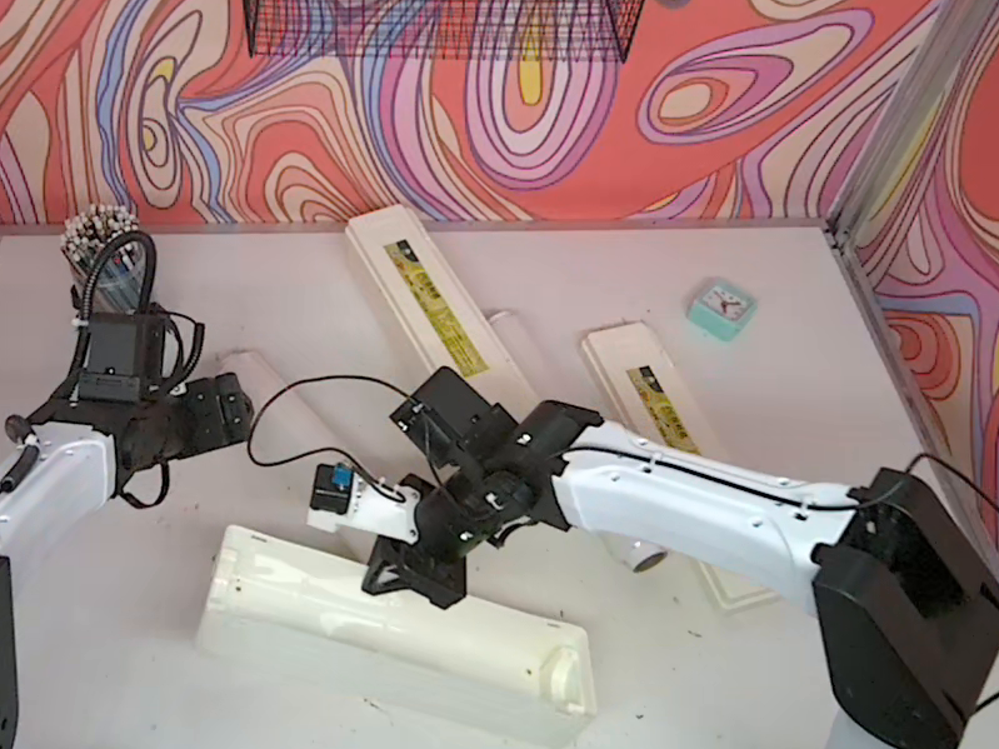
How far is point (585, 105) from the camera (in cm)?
113.7
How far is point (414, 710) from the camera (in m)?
0.839
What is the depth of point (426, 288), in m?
1.049
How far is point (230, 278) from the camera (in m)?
1.208
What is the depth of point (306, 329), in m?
1.023
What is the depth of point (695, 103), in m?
1.136
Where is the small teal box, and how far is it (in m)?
(720, 310), 1.112 m
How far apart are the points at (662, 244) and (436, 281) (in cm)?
36.3
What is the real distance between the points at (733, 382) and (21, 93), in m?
0.924
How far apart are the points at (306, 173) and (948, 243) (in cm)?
76.9
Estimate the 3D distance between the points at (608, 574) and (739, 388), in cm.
30.0
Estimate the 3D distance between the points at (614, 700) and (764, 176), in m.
0.718
